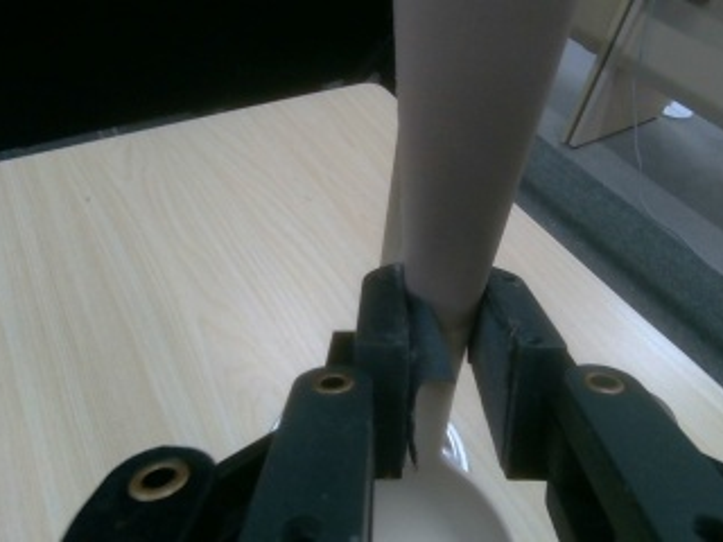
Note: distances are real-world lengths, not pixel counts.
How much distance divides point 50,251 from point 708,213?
218.6 cm

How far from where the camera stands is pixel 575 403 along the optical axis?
0.07 m

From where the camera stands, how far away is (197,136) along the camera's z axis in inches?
23.42

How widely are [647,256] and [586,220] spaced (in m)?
0.24

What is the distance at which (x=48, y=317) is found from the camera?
0.42 meters

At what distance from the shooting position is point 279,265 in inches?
18.59

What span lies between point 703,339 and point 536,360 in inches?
68.22

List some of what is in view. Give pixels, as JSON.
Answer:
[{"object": "bowl", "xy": [443, 497]}, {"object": "handle", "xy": [457, 170]}]

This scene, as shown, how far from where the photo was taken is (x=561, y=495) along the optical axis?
7.0 cm

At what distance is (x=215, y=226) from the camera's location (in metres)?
0.50

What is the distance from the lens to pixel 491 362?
0.280ft

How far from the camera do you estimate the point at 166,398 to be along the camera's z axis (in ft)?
1.24

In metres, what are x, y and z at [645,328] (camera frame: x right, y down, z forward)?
(0.278, 0.056, 0.462)

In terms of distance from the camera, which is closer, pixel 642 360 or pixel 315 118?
pixel 642 360

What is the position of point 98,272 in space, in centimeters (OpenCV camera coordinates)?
(-23.3, 0.1, 45.1)

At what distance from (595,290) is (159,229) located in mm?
440

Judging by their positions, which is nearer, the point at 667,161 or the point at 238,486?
the point at 238,486

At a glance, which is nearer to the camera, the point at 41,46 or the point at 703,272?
the point at 41,46
